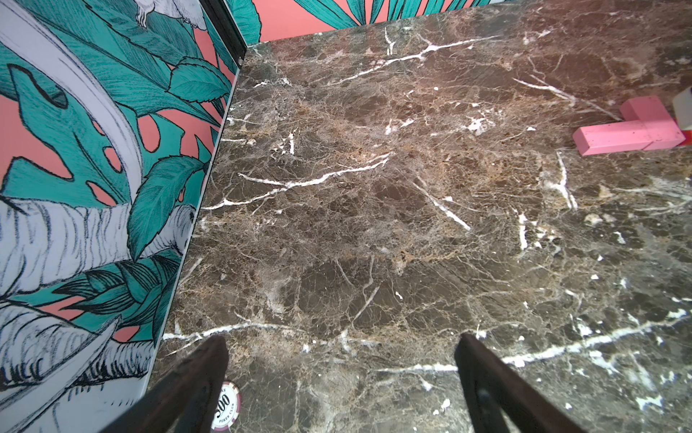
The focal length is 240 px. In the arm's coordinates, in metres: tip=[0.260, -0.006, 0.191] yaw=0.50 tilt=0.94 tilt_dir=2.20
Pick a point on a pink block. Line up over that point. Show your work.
Pink block: pixel (623, 136)
Going straight down, the gripper lands at: (369, 341)
Gap right in the picture ≈ 0.298 m
Gap up in the picture ≈ 0.194 m
Picture right, in the arm's axes = (cos(yaw), sin(yaw)) = (cos(0.50), sin(0.50)) = (0.878, 0.479)
Picture up, in the arm's axes = (-sin(yaw), cos(yaw)) = (-0.479, 0.878)
Move = gap right × picture right + gap up × picture up = 0.298 × (0.878, 0.479) + 0.194 × (-0.479, 0.878) = (0.169, 0.313) m
Target = tip + move = (0.260, -0.006) + (0.169, 0.313) = (0.429, 0.307) m
Length of the move = √(0.169² + 0.313²) = 0.356 m
Lined up before moving (within 0.02 m)? 0.356 ≥ 0.02, so no
